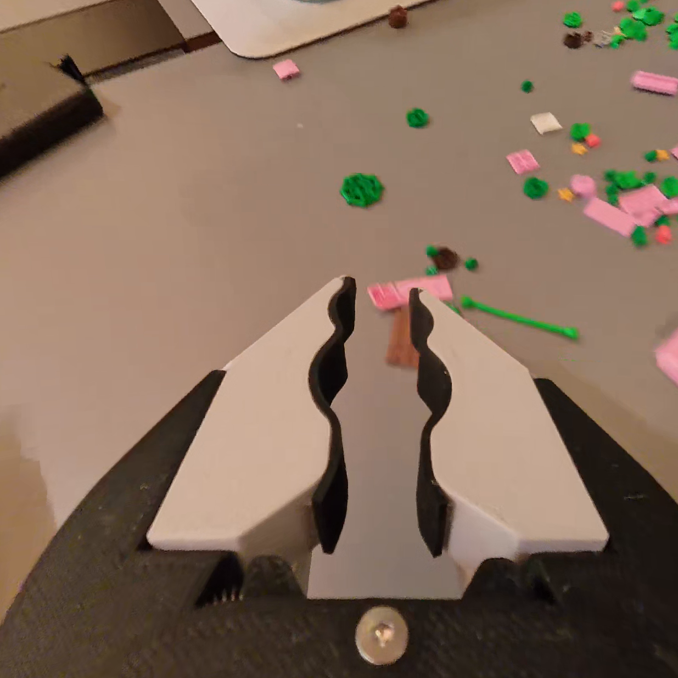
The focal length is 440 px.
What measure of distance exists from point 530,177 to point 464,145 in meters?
0.055

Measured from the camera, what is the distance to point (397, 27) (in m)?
0.385

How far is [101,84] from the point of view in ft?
1.243

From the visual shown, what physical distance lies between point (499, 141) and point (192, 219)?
0.744 ft

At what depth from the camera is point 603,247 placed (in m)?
0.268

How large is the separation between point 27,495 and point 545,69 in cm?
45.6

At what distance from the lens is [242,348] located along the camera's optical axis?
10.33 inches

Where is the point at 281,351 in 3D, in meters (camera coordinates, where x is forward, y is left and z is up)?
(0.105, 0.012, -0.003)

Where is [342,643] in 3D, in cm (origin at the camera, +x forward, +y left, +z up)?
(5.0, -0.1, -3.4)

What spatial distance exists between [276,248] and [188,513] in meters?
0.237

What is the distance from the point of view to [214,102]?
1.182 feet

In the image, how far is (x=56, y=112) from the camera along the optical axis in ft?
1.107

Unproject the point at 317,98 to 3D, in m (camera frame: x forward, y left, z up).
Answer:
(0.354, 0.015, 0.192)

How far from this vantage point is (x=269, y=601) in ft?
0.181

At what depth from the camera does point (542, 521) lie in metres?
0.064

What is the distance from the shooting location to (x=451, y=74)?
1.164ft

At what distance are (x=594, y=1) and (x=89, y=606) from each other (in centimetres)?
54.8
